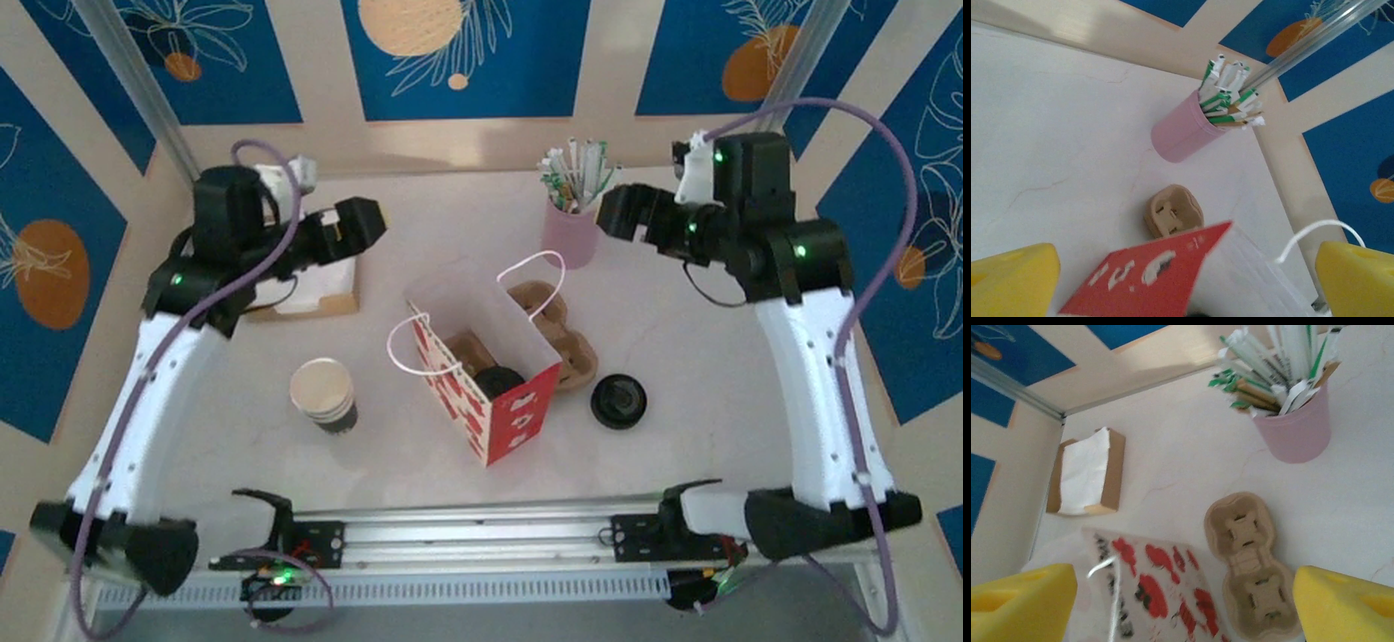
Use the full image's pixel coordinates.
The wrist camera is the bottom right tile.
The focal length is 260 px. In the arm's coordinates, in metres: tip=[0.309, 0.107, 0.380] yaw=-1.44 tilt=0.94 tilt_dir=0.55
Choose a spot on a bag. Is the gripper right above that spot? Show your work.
Bag: at (1155, 589)
Where the gripper would land: (1300, 581)
Error right in the picture ~ -0.151 m
Error up in the picture ~ -0.011 m
Picture right, in the arm's axes = (cos(yaw), sin(yaw)) = (cos(-1.44), sin(-1.44)) = (0.130, -0.991)
Picture up, in the arm's axes = (-sin(yaw), cos(yaw)) = (0.991, 0.130)
Move = error right * picture right + error up * picture up = -0.151 * (0.130, -0.991) + (-0.011) * (0.991, 0.130) = (-0.031, 0.148) m
New position = tip + move = (0.309, 0.107) + (-0.031, 0.148) = (0.278, 0.255) m
Length of the move = sqrt((-0.031)**2 + 0.148**2) = 0.151 m
Lined up (within 0.02 m)? 0.151 >= 0.02, so no
